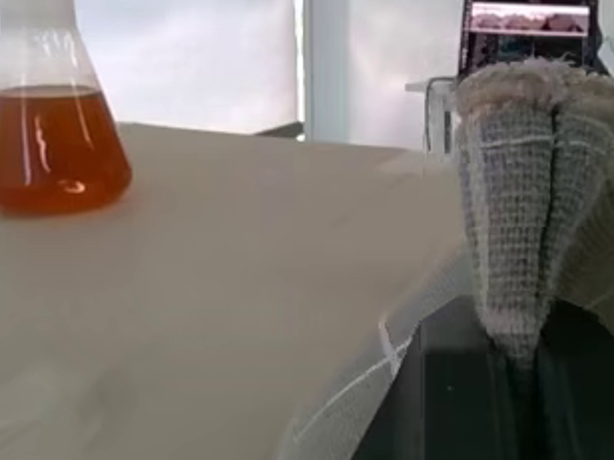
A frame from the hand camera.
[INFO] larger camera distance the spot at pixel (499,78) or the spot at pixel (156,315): The spot at pixel (156,315).
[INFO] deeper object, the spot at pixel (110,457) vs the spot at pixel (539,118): The spot at pixel (110,457).
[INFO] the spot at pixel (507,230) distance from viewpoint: 7.8 cm.
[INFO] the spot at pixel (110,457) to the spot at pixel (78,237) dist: 26.6 cm.
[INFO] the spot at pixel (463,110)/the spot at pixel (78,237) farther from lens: The spot at pixel (78,237).
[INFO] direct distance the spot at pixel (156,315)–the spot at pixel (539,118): 31.8 cm.
